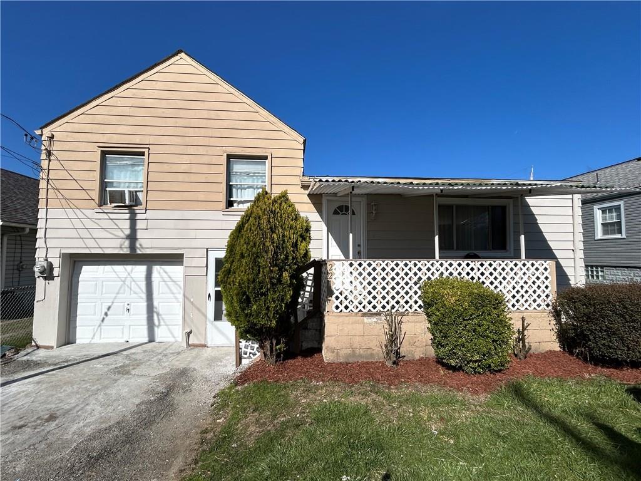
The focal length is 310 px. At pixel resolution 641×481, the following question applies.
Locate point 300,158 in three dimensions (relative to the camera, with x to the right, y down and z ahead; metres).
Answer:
(-0.47, -1.97, 7.34)

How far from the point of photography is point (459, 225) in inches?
303

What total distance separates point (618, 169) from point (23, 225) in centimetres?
2576

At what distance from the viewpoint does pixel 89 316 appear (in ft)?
23.2

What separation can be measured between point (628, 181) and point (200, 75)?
1847 cm

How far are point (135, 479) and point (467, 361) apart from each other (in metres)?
4.15

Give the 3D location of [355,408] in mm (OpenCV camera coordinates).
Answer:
(422, 1998, 3652)

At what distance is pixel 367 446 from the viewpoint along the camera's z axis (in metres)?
2.93

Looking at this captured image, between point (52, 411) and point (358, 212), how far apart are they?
6.27 metres

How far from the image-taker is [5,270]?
999 centimetres

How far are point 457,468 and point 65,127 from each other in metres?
9.44

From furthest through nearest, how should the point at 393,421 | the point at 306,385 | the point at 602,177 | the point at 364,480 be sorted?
the point at 602,177
the point at 306,385
the point at 393,421
the point at 364,480

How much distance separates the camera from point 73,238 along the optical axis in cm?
689

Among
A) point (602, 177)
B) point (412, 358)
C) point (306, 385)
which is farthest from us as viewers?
point (602, 177)

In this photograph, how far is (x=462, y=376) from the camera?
442 cm

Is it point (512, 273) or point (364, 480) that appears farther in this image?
point (512, 273)

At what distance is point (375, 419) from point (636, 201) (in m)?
16.1

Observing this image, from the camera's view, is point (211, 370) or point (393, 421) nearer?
point (393, 421)

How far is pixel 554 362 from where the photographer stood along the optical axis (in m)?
4.90

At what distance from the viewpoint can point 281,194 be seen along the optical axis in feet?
16.1

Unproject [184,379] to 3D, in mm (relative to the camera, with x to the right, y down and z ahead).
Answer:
(-2234, 2296, 5047)

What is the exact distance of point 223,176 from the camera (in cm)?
715

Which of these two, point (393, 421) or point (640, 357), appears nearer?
point (393, 421)
